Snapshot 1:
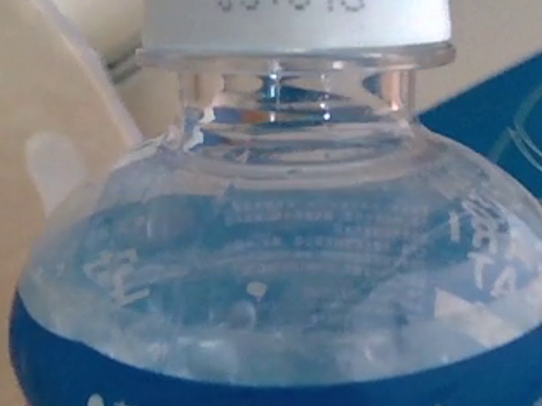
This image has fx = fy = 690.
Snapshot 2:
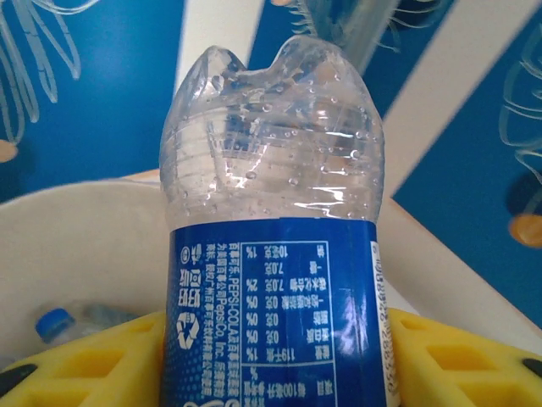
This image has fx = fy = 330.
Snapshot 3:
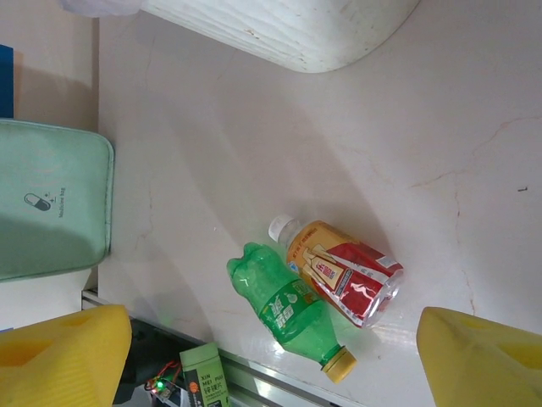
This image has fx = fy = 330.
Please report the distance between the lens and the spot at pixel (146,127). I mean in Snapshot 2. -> 50.7 cm
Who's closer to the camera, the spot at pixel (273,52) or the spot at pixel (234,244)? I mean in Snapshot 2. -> The spot at pixel (234,244)
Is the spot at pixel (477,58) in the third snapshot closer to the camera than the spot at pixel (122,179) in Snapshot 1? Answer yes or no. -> No
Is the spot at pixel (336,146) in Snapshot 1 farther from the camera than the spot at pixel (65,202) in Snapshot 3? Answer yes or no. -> No
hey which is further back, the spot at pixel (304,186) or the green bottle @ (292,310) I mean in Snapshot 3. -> The spot at pixel (304,186)
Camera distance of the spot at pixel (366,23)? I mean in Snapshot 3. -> 27.6 cm
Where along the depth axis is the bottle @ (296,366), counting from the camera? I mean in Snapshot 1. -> 5.8 cm
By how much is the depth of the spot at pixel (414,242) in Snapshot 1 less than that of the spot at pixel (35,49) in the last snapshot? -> 59.2 cm
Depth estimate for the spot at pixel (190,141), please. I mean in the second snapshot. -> 8.1 cm
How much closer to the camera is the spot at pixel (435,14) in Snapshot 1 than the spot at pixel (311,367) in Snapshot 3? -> 28.4 cm
